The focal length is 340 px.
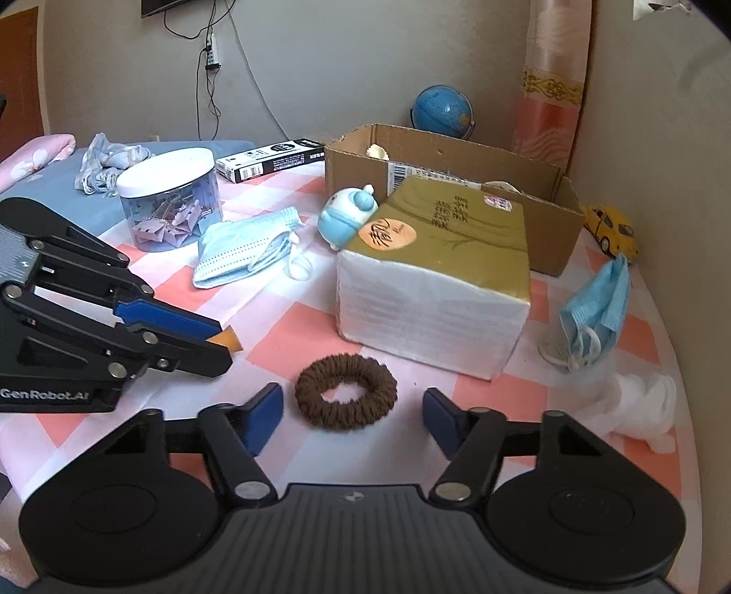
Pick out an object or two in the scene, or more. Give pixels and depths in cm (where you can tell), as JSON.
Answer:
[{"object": "black-and-white carton", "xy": [269, 160], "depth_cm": 40.9}, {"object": "pink striped curtain", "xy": [553, 77], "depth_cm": 55.1}, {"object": "yellow toy car", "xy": [612, 228], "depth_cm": 30.0}, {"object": "crumpled white tissue", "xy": [639, 406], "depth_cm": 12.1}, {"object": "brown hair scrunchie", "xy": [346, 393]}, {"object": "open cardboard box", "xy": [544, 225], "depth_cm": 23.5}]

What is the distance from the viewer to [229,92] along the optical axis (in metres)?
1.27

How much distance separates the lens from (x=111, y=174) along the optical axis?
0.63 meters

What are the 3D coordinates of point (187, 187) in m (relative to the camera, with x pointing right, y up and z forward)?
(-0.144, 0.107, 0.252)

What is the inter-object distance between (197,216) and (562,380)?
314 millimetres

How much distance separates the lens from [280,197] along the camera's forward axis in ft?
1.18

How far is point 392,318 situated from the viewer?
174mm

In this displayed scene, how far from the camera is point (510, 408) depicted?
164mm

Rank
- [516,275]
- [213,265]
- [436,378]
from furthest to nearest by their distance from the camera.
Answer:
[213,265], [436,378], [516,275]

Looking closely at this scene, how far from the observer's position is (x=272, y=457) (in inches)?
5.55

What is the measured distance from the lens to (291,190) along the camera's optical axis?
0.37 metres

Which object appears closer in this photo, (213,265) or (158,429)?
(158,429)

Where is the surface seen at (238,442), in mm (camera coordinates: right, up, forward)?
(-29, -32, 76)

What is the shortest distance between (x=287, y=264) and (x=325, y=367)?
11.4cm

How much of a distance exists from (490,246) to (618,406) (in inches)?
4.15

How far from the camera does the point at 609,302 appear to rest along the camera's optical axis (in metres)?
0.16

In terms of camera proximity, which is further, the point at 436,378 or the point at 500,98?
the point at 500,98

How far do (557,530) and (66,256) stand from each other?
0.628 feet
